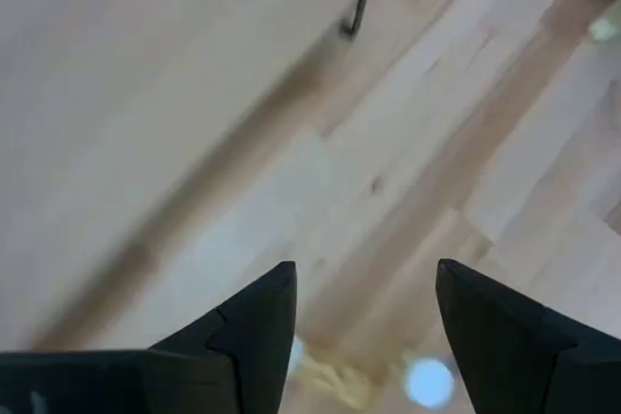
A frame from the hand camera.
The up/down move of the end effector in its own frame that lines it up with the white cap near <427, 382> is 11.1cm down.
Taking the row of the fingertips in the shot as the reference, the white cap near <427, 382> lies below it.
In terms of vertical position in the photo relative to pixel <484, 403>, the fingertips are further up.
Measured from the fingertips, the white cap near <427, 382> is 14.1cm away.
